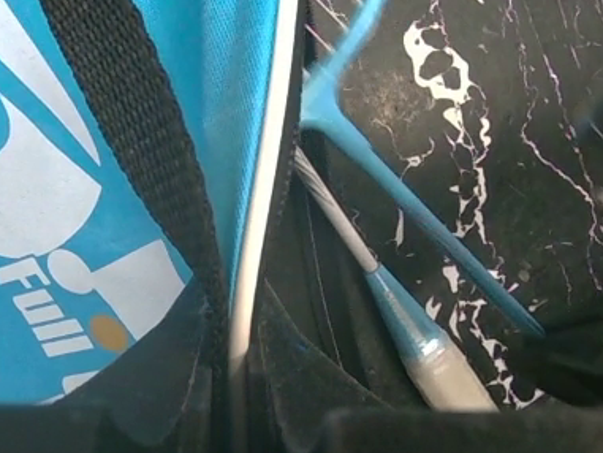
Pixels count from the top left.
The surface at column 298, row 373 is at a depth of 90 mm.
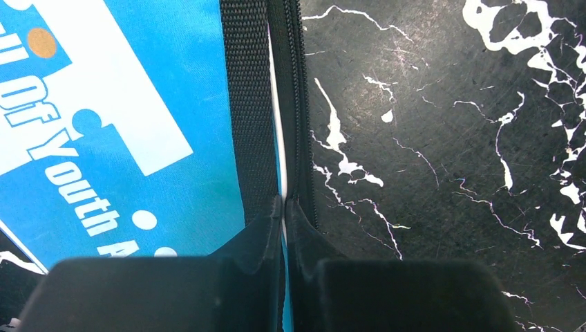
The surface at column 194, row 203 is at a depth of 150 mm.
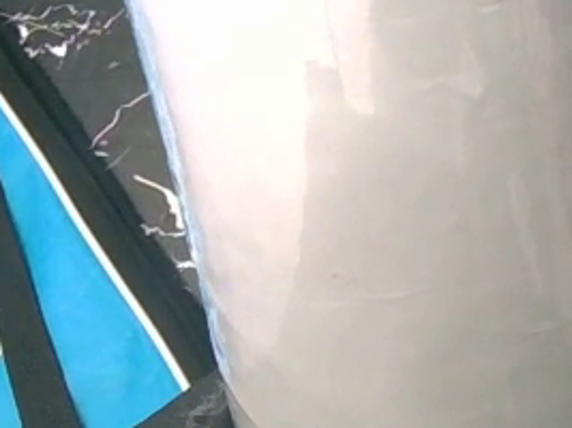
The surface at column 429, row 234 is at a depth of 90 mm.
